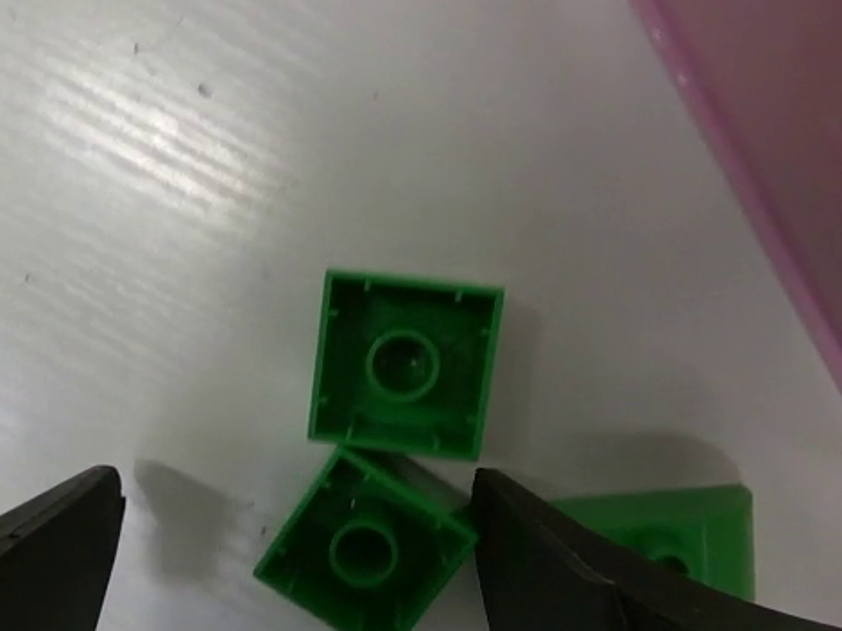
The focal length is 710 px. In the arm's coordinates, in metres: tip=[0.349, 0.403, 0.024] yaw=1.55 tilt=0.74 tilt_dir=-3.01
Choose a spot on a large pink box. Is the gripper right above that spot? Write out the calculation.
Large pink box: pixel (767, 52)
Where the gripper would land: (297, 479)
Error right in the image ≈ 0.088 m
Error up in the image ≈ 0.085 m
Image right, in the arm's axes = (cos(yaw), sin(yaw)) = (cos(1.55), sin(1.55)) = (0.021, 1.000)
Image up, in the arm's axes = (-sin(yaw), cos(yaw)) = (-1.000, 0.021)
Move = error right × image right + error up × image up = 0.088 × (0.021, 1.000) + 0.085 × (-1.000, 0.021) = (-0.083, 0.090) m
Target = tip + move = (0.349, 0.403) + (-0.083, 0.090) = (0.266, 0.493) m
Distance to move = √((-0.083)² + 0.090²) = 0.122 m
Lined up (within 0.02 m)? 0.122 ≥ 0.02, so no
